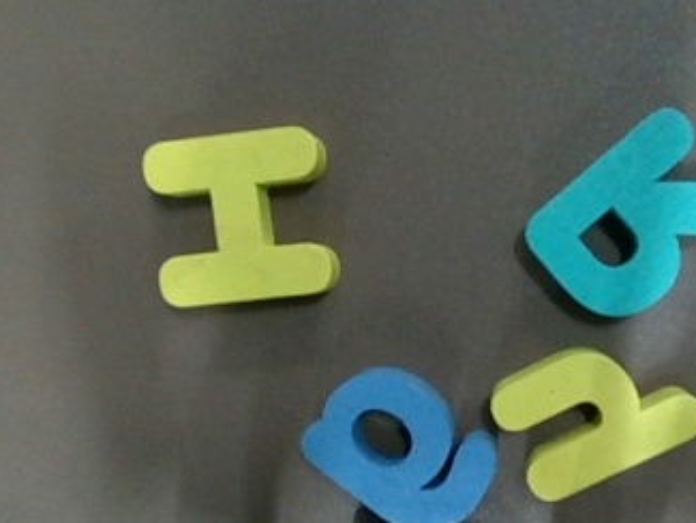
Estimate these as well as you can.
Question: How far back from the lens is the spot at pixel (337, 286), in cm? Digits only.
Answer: 15.7

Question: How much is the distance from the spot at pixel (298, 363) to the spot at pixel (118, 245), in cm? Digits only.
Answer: 4.1

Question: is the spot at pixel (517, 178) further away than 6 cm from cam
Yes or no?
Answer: Yes.

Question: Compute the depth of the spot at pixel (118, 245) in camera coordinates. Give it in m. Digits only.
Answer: 0.165

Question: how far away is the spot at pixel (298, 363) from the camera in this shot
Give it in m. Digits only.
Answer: 0.159

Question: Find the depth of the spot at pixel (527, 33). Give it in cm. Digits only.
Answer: 14.8

